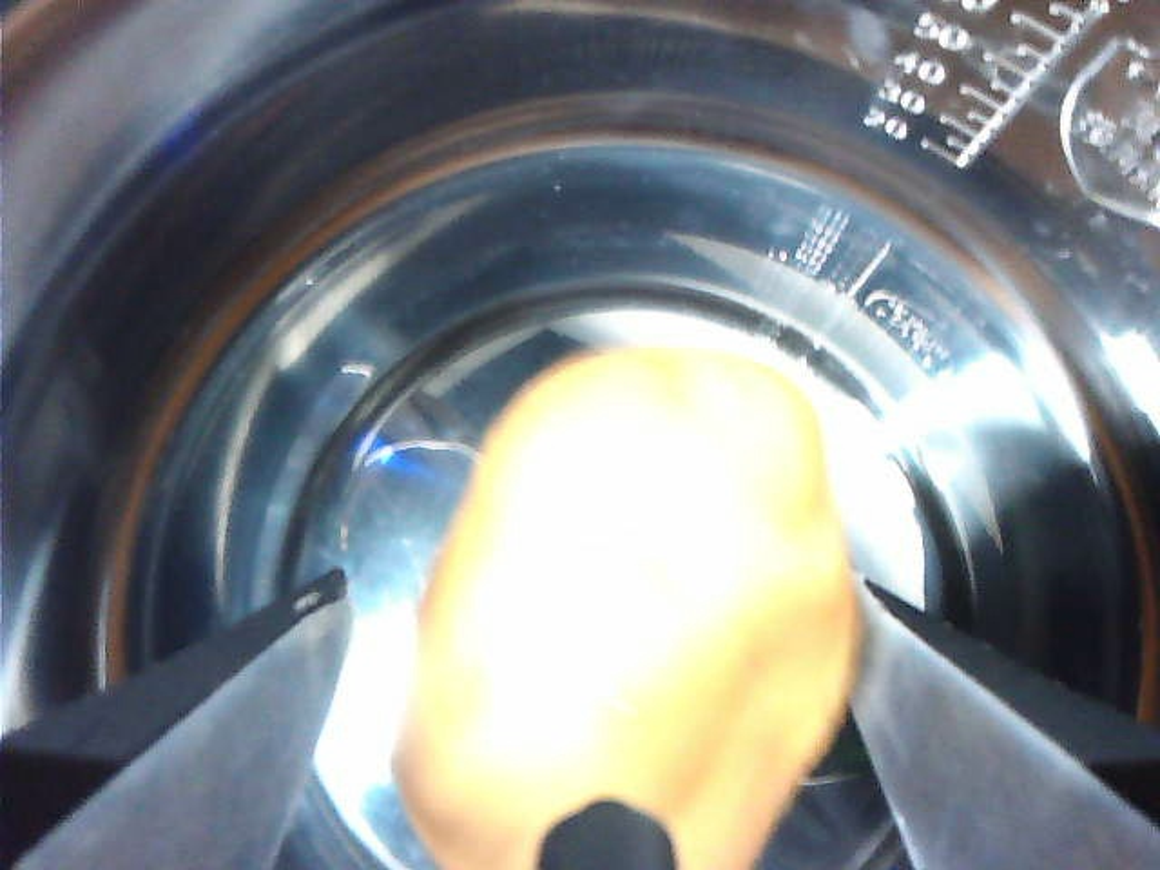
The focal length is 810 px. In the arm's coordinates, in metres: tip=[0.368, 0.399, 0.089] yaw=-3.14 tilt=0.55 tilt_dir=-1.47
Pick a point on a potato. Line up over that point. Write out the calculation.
Potato: pixel (635, 618)
Going straight down, the gripper lands at: (593, 590)
Error right in the image ≈ 0.006 m
Error up in the image ≈ -0.002 m
Image right, in the arm's axes = (cos(yaw), sin(yaw)) = (cos(-3.14), sin(-3.14)) = (-1.000, -0.002)
Image up, in the arm's axes = (-sin(yaw), cos(yaw)) = (0.002, -1.000)
Move = error right × image right + error up × image up = 0.006 × (-1.000, -0.002) + (-0.002) × (0.002, -1.000) = (-0.006, 0.002) m
Target = tip + move = (0.368, 0.399) + (-0.006, 0.002) = (0.362, 0.401) m
Length of the move = √((-0.006)² + 0.002²) = 0.006 m
Lined up to begin with (within 0.02 m)? 0.006 < 0.02, so yes
